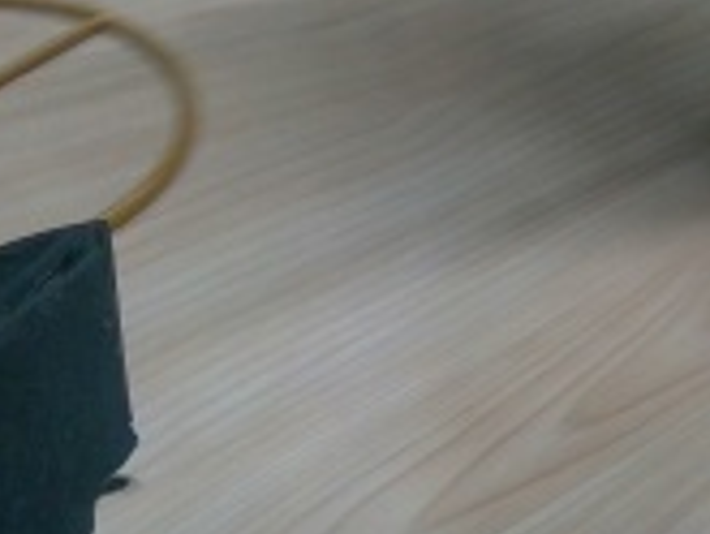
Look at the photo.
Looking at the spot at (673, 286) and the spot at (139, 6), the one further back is the spot at (139, 6).
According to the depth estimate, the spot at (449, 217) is 11 inches from the camera.
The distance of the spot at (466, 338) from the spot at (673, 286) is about 3 inches.
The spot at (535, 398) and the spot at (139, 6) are 9 inches apart.
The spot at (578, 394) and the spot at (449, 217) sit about 3 inches from each other.
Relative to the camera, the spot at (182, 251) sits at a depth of 11 inches.
